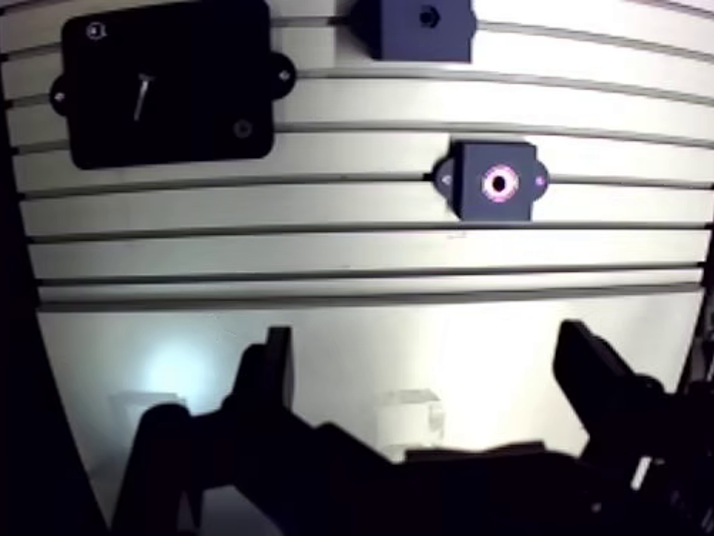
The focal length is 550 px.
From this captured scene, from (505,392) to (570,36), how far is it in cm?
40.3

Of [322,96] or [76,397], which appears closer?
[322,96]

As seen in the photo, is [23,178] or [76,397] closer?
[23,178]

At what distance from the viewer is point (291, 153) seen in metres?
0.507

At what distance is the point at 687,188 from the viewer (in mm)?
550

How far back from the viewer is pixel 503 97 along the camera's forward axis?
499mm

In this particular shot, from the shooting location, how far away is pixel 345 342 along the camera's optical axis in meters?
0.575

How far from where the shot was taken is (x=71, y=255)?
1.728ft

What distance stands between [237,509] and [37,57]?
60.0 cm

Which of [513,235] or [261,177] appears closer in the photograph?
[261,177]

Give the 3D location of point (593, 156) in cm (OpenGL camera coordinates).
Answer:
(24.9, 11.7, -52.7)

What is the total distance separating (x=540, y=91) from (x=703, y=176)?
0.238m

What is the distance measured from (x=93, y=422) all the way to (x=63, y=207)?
26.7 cm

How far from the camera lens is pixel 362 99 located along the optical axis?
0.492 meters

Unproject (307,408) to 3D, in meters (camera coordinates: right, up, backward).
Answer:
(-0.057, -0.162, -0.616)

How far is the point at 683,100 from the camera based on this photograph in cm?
51.3

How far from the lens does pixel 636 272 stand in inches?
23.00
